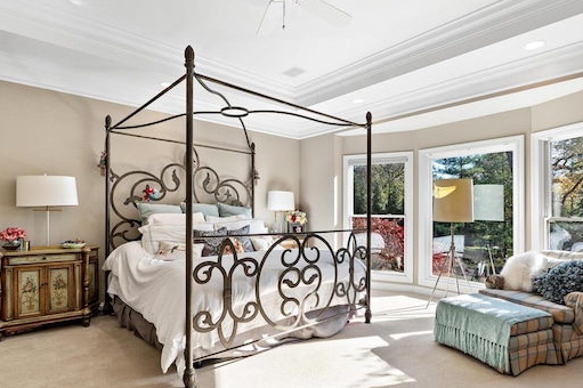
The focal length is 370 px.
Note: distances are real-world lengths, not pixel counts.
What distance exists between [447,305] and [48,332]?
12.1 feet

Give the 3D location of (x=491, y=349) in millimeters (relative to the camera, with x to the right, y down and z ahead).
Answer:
(1494, 1166, 2681)

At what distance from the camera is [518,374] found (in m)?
2.57

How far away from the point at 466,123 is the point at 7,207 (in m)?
5.31

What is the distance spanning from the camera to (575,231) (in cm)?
378

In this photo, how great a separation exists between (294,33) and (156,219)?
2.36 m

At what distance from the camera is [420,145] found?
17.3 ft

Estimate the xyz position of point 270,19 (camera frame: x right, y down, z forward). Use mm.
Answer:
(-152, -1310, 2852)

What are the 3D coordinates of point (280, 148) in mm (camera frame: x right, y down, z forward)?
(-178, -721, 6014)

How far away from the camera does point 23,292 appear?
3406 mm

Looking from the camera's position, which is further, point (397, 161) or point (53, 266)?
point (397, 161)

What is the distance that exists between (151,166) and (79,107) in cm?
97

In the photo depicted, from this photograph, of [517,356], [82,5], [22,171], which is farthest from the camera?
[22,171]

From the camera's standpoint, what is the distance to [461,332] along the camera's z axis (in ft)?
9.71

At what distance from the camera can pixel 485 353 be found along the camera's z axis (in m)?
2.73

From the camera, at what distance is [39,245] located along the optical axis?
12.6 ft

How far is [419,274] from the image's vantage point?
5203 mm

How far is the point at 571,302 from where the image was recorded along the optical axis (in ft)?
9.38

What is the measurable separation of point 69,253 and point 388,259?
4161mm

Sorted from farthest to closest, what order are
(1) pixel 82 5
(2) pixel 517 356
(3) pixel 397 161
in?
(3) pixel 397 161, (1) pixel 82 5, (2) pixel 517 356

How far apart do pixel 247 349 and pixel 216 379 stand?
1.46ft

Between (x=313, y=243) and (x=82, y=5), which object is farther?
(x=313, y=243)

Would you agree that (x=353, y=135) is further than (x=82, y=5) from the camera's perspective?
Yes
